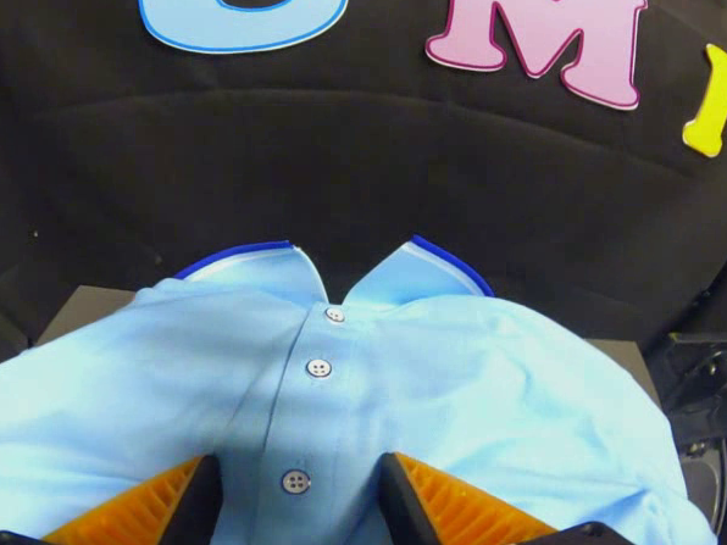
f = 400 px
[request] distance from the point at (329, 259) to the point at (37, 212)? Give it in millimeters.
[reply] 591 mm.
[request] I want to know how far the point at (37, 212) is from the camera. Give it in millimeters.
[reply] 581 mm.
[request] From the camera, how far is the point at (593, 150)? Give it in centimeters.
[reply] 57 cm.
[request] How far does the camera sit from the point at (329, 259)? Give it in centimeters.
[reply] 70 cm.
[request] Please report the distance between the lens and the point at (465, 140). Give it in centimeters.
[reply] 57 cm.
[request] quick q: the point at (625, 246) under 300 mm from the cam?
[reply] No.
